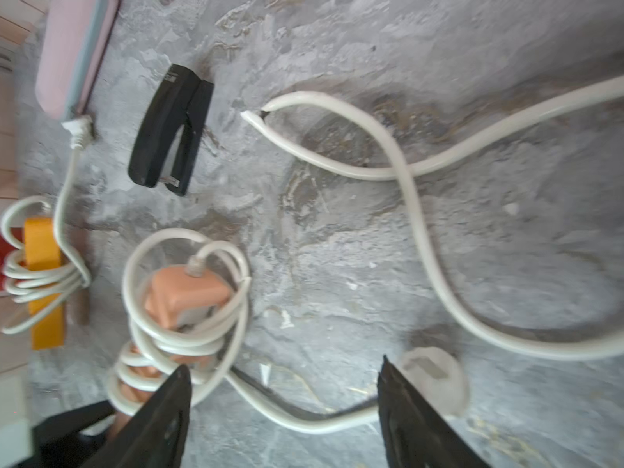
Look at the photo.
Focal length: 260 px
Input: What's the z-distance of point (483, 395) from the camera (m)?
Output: 0.154 m
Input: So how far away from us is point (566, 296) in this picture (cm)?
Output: 13.9 cm
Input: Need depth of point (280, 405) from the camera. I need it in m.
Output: 0.208 m
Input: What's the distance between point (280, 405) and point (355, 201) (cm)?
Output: 16.0 cm
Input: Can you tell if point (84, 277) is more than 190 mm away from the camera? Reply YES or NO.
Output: YES
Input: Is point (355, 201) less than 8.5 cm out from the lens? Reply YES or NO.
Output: NO
